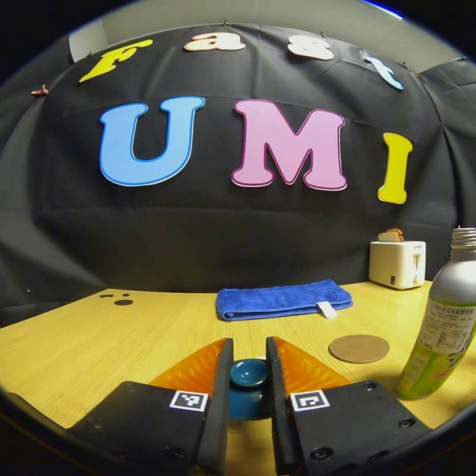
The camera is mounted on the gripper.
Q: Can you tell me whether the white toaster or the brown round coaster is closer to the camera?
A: The brown round coaster, by the look of it.
